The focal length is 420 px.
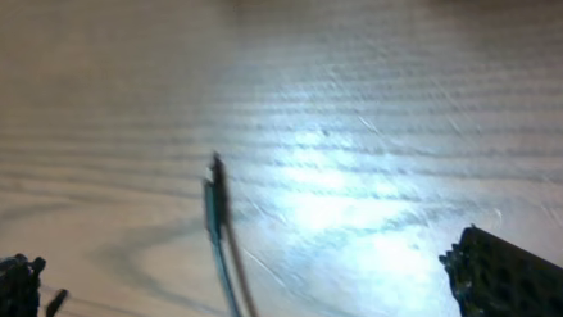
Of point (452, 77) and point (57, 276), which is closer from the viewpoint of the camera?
point (452, 77)

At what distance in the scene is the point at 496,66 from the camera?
15.0cm

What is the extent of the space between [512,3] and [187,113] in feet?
0.418

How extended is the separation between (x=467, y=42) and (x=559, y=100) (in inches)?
1.42

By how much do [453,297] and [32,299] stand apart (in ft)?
0.303

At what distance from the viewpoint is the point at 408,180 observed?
17.4 cm

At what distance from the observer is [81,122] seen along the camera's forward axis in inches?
7.73

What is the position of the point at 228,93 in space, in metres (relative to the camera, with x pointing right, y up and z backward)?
(-0.023, 0.028, -0.174)

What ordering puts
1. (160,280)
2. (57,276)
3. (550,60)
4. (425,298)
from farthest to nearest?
(57,276)
(160,280)
(425,298)
(550,60)

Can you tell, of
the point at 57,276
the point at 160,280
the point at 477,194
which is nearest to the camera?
the point at 477,194

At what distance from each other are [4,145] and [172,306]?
130mm

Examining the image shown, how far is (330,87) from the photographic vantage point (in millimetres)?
165

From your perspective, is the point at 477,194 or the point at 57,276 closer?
the point at 477,194

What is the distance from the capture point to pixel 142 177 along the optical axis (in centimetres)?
20.2

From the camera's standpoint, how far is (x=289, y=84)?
16.7 centimetres

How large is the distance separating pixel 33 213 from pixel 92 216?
0.141 ft

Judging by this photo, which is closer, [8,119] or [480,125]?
[480,125]

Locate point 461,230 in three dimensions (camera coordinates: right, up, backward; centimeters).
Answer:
(7.1, -2.8, -17.9)

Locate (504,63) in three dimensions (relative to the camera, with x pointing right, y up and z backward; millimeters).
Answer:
(75, 33, -149)

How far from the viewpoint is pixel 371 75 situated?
6.28 inches

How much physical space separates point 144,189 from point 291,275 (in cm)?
8.4

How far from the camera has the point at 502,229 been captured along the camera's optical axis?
175mm

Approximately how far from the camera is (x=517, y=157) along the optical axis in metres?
0.162
